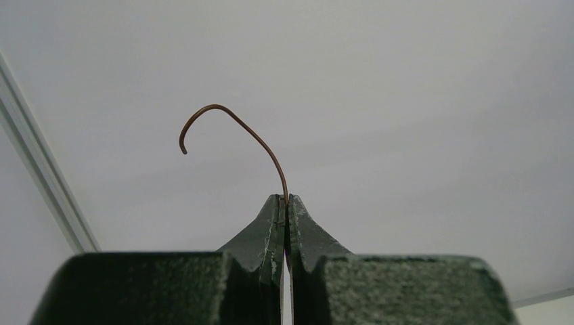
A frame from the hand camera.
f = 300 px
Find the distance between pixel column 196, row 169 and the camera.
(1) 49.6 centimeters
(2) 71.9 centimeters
(1)
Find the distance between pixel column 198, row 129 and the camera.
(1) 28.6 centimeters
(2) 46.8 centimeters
(2)
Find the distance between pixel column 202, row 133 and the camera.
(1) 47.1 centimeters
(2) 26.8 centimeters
(1)
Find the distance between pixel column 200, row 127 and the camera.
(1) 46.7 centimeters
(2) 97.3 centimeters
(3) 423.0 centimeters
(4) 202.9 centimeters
(1)
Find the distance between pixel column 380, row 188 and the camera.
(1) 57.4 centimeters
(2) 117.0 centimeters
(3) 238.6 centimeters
(1)
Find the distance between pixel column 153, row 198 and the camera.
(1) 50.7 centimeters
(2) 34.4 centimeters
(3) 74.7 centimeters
(1)
